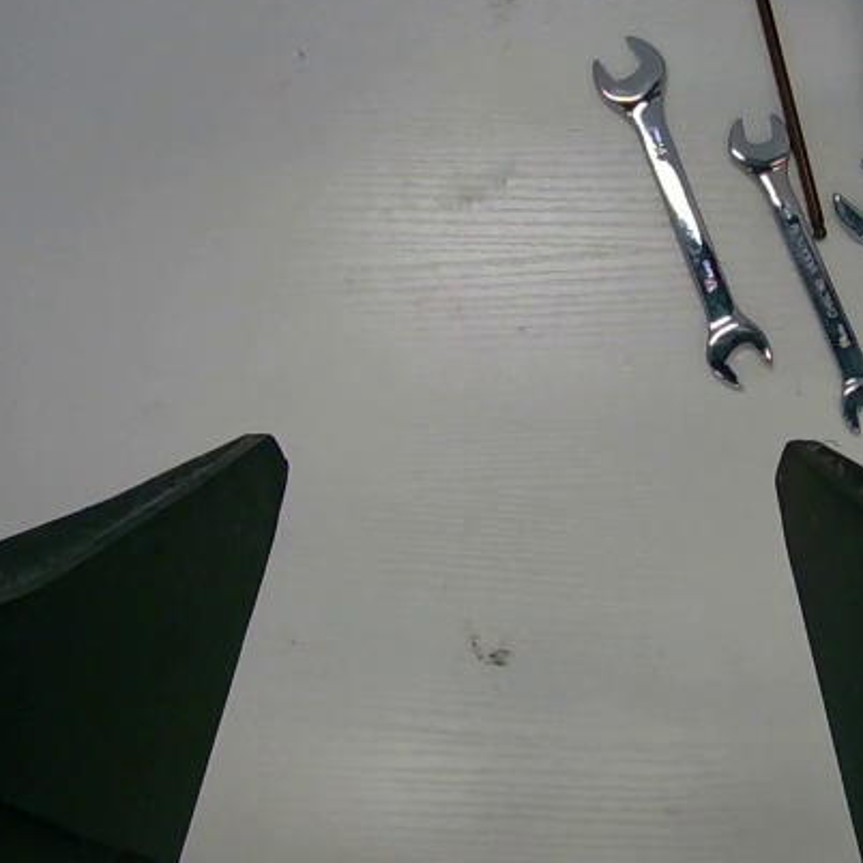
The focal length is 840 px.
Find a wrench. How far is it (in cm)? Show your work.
Location: (683, 220)
Edge pixels: (629, 73), (741, 348)
Size in pixels = √((741 − 629)² + (348 − 73)²) = 297 px
Physical size ≈ 12.2 cm
Distance = focal length × physical size / size in pixels = 840 × 12.2 / 297 = 34.5 cm
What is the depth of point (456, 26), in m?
0.360
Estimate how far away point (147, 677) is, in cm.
10.2
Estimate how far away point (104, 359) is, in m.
0.360
